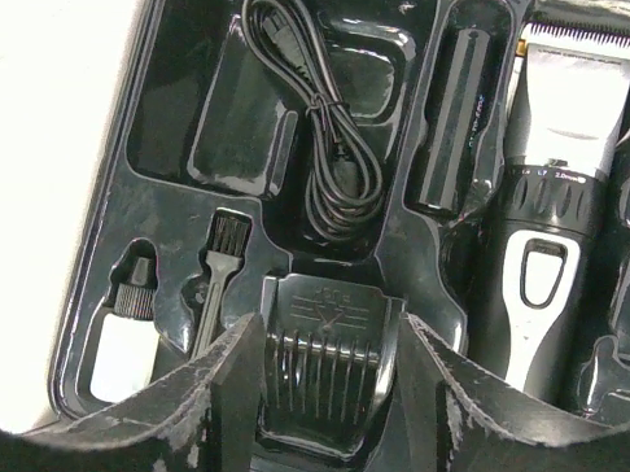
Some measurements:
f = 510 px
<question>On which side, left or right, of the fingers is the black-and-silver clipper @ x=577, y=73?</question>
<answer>Right</answer>
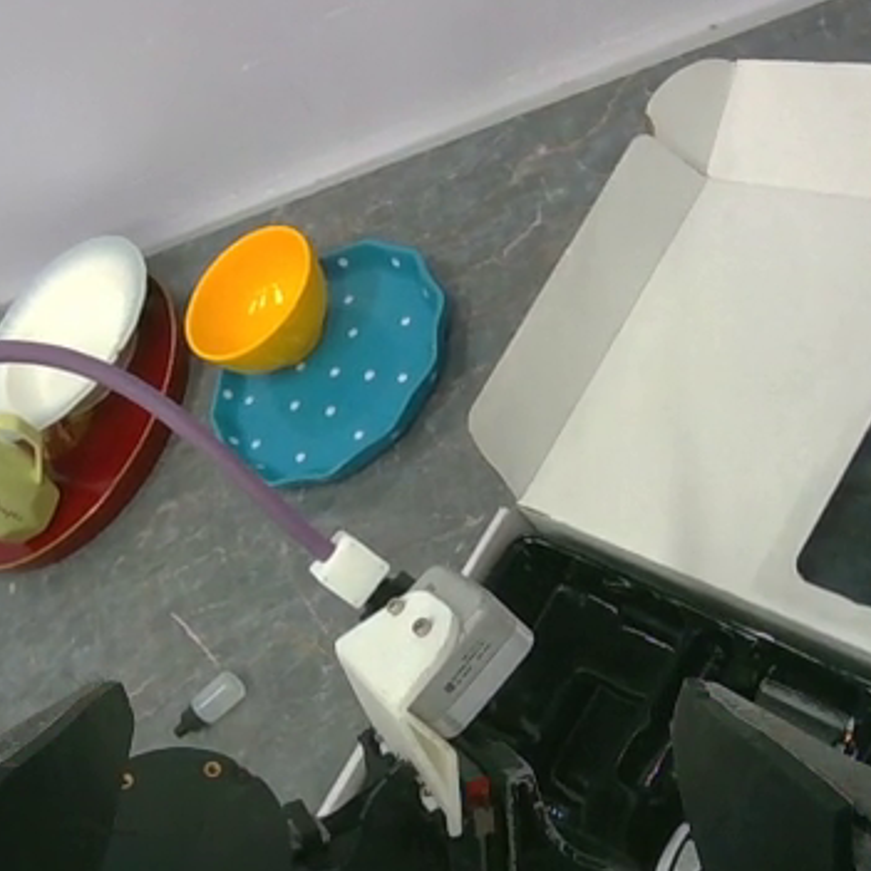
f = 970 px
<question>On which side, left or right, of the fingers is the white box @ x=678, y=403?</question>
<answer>Right</answer>
